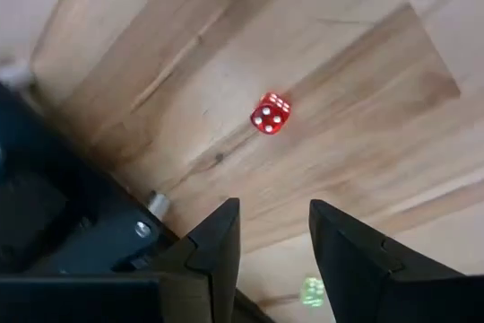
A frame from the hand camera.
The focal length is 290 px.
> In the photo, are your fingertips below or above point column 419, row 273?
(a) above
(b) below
(a) above
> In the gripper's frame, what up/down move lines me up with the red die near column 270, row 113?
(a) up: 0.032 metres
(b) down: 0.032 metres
(a) up: 0.032 metres
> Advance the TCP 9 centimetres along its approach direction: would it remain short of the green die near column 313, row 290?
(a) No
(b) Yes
(a) No
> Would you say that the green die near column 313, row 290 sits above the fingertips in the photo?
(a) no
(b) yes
(a) no
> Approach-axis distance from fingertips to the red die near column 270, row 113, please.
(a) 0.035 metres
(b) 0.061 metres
(a) 0.035 metres
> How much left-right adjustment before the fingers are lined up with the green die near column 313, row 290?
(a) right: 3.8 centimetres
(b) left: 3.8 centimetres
(a) right: 3.8 centimetres
